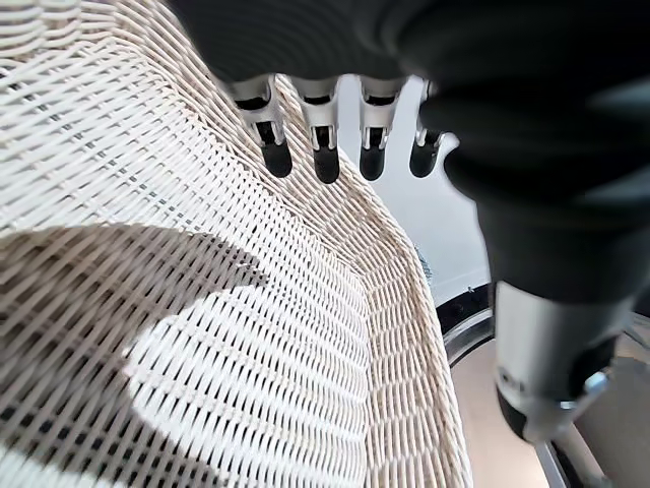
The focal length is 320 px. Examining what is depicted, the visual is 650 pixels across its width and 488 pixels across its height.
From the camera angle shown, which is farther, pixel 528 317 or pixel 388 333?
pixel 388 333

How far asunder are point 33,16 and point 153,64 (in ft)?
0.228

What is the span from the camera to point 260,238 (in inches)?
8.77

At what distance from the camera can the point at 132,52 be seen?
185mm

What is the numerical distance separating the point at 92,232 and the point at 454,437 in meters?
0.221

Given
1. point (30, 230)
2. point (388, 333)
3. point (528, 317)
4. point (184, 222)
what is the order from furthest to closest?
1. point (388, 333)
2. point (184, 222)
3. point (30, 230)
4. point (528, 317)

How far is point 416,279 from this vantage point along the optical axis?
289 mm

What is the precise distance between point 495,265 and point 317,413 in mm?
167

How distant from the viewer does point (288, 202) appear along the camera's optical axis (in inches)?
10.19

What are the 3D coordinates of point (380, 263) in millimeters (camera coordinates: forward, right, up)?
(304, 46, -2)

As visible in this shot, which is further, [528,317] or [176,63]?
[176,63]

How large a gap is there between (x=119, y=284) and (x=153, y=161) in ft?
0.253

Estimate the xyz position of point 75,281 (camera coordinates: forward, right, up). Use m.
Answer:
(0.120, -0.097, -0.007)

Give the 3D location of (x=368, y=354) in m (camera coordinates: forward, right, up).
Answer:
(0.262, 0.030, -0.076)

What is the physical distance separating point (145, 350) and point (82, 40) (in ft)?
0.523

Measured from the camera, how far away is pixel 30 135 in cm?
12.6

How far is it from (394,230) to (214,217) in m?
0.161

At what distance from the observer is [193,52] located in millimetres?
195

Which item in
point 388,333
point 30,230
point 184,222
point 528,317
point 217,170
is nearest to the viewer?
point 528,317

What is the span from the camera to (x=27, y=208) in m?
0.116

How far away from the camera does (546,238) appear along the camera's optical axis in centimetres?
5.3

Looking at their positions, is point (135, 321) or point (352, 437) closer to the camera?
point (135, 321)

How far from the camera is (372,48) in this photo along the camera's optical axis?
0.208 feet
